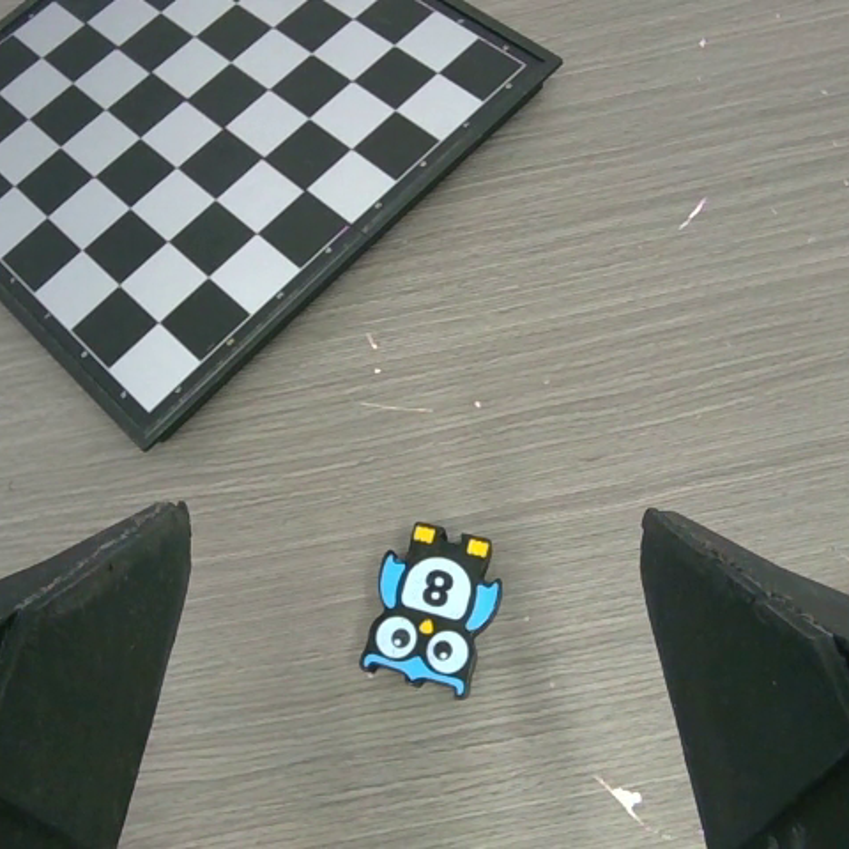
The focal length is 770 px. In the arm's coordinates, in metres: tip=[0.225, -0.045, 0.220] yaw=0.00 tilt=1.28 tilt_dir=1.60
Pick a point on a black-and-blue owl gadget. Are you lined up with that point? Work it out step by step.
Black-and-blue owl gadget: pixel (434, 611)
Going straight down, the gripper lands at: (467, 646)
Offset right in the picture: about -0.014 m
Offset up in the picture: about 0.016 m
Picture right, in the arm's axes = (cos(yaw), sin(yaw)) = (cos(0.00), sin(0.00)) = (1.000, 0.000)
Picture up, in the arm's axes = (-sin(yaw), cos(yaw)) = (0.000, 1.000)
Move = offset right * picture right + offset up * picture up = -0.014 * (1.000, 0.000) + 0.016 * (0.000, 1.000) = (-0.014, 0.016) m
New position = tip + move = (0.225, -0.045) + (-0.014, 0.016) = (0.211, -0.029) m
Length of the move = sqrt((-0.014)^2 + 0.016^2) = 0.021 m
Lined up (within 0.02 m)? 0.021 >= 0.02, so no
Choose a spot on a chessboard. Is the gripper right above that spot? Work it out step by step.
Chessboard: pixel (207, 177)
Going straight down, the gripper lands at: (467, 646)
Offset right in the picture: about -0.139 m
Offset up in the picture: about 0.256 m
Picture right, in the arm's axes = (cos(yaw), sin(yaw)) = (cos(0.00), sin(0.00)) = (1.000, 0.000)
Picture up, in the arm's axes = (-sin(yaw), cos(yaw)) = (0.000, 1.000)
Move = offset right * picture right + offset up * picture up = -0.139 * (1.000, 0.000) + 0.256 * (0.000, 1.000) = (-0.139, 0.256) m
New position = tip + move = (0.225, -0.045) + (-0.139, 0.256) = (0.086, 0.211) m
Length of the move = sqrt((-0.139)^2 + 0.256^2) = 0.291 m
Lined up (within 0.02 m)? 0.291 >= 0.02, so no
